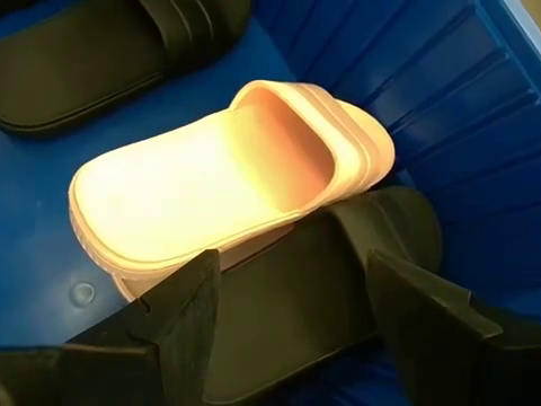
From the viewpoint of this photo, the black slide at (281, 288) is 9.6 inches away.
The spot at pixel (419, 80) is at a depth of 10.8 inches.
The camera is separated from the spot at pixel (197, 213) by 8.3 inches.
The photo places the spot at pixel (160, 107) at a depth of 13.8 inches.
The spot at pixel (197, 213) and the black slide at (281, 288) sit about 3.1 inches from each other.
From the spot at pixel (160, 107) to the spot at pixel (200, 96) it is 1.6 inches.
Taking depth into account, the spot at pixel (267, 171) and the spot at pixel (419, 80) are 5.4 inches apart.
